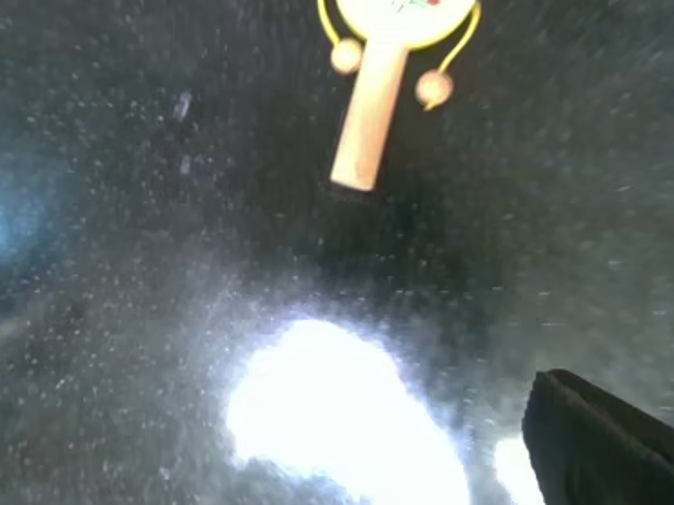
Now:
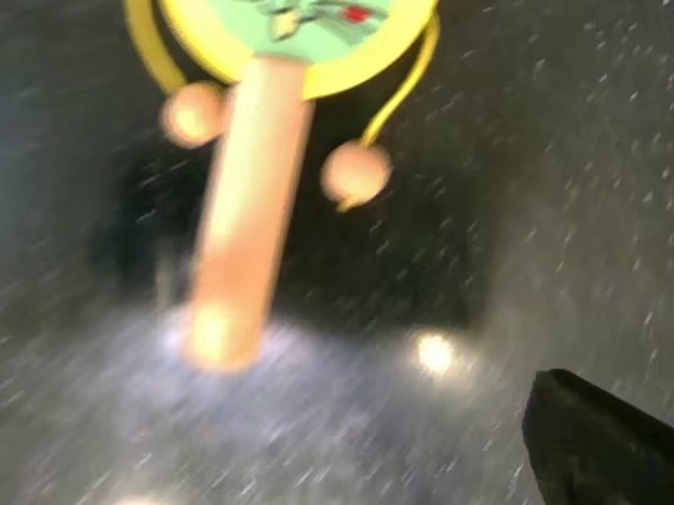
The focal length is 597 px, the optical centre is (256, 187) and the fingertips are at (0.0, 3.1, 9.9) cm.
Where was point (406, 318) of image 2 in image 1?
[465, 184]
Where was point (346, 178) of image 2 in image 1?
[429, 90]
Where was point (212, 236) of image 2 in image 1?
[353, 111]
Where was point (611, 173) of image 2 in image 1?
[591, 96]
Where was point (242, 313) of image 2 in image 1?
[366, 152]
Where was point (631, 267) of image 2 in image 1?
[607, 155]
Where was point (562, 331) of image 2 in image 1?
[569, 197]
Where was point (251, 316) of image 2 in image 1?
[370, 159]
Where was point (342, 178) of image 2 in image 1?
[427, 90]
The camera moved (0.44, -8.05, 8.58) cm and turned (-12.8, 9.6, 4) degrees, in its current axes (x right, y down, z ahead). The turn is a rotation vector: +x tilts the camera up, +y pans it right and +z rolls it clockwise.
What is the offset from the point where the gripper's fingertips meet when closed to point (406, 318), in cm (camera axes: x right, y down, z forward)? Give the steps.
Match in image 1: (465, 184)
Lens distortion: small
With the camera's turn undone = (465, 184) rotated by (12.8, -9.6, -4) degrees = (357, 40)
Parallax in y = 40 - 318 = -278 px
Pixels from centre = 40 - 187 = -147 px
Depth = (focal length * move down - pixels from centre * move ahead) / parallax = (597 * (-8.05) - (-147) * 8.58) / (-278) = (-4805.85 - (-1261.26)) / (-278) = -3544.59 / (-278) = 12.8 cm
Right of the camera = (x - centre x) * depth / focal length = (406 - 256) * 12.8 / 597 = 3.2 cm
Down from the camera = (y - centre y) * depth / focal length = (318 - 187) * 12.8 / 597 = 2.8 cm
From the fingertips = (right, down, depth) - fingertips = (3.2, 2.8, 12.8) - (0.0, 3.1, 9.9) = (3.2, -0.3, 2.9) cm
Would the fingertips close on that exact spot? no
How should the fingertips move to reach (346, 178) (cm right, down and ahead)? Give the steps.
Match in image 1: (429, 90)
Lens distortion: small
With the camera's turn undone = (429, 90) rotated by (12.8, -9.6, -4) degrees = (320, -58)
Parallax in y = -58 - 178 = -236 px
Pixels from centre = -58 - 187 = -245 px
Depth = (focal length * move down - pixels from centre * move ahead) / parallax = (597 * (-8.05) - (-245) * 8.58) / (-236) = (-4805.85 - (-2102.1)) / (-236) = -2703.75 / (-236) = 11.5 cm
Right of the camera = (x - centre x) * depth / focal length = (346 - 256) * 11.5 / 597 = 1.7 cm
Down from the camera = (y - centre y) * depth / focal length = (178 - 187) * 11.5 / 597 = -0.2 cm
From the fingertips = (right, down, depth) - fingertips = (1.7, -0.2, 11.5) - (0.0, 3.1, 9.9) = (1.7, -3.3, 1.6) cm
Would the fingertips close on that exact spot? no
